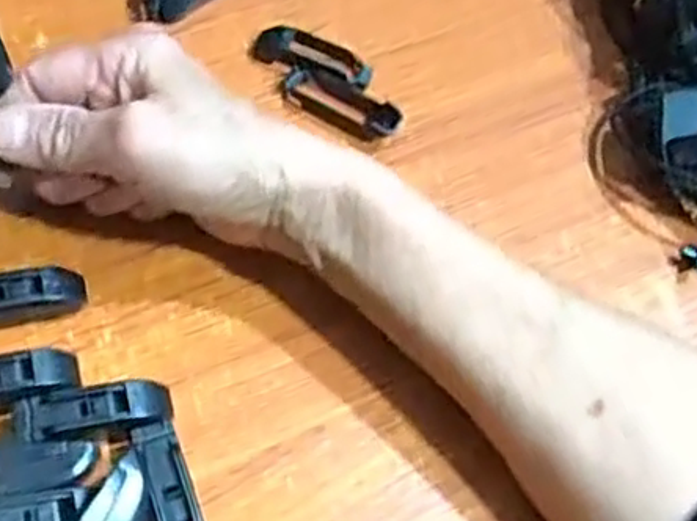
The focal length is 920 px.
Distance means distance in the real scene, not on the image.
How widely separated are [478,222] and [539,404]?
111 millimetres

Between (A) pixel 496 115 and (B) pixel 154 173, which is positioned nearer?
(B) pixel 154 173

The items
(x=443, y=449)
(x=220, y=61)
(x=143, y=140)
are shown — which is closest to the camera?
(x=143, y=140)

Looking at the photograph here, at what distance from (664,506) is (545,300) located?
74 mm

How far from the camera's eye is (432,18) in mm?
460

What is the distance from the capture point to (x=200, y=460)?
33.2 centimetres

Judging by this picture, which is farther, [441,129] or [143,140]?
[441,129]

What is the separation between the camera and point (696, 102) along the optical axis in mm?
411

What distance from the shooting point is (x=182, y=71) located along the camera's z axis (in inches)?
12.77

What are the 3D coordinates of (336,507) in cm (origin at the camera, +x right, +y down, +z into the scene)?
(-0.5, 8.9, 33.6)

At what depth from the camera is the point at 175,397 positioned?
13.49 inches

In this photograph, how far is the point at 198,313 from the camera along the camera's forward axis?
1.190 feet

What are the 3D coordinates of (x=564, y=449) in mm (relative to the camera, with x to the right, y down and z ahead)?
(71, 63, 317)

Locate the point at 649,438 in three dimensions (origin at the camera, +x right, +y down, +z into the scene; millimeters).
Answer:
(96, 57, 312)

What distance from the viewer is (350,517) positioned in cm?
33.6

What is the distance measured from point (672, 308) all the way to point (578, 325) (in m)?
0.096

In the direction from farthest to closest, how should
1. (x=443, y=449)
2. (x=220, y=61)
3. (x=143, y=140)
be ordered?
(x=220, y=61) → (x=443, y=449) → (x=143, y=140)

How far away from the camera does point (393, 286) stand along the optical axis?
1.083 ft

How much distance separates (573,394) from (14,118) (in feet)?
0.710

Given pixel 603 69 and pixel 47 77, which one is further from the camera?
pixel 603 69

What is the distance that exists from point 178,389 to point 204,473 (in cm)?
3.4

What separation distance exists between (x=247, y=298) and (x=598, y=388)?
0.136m

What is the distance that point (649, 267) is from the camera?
1.346 feet
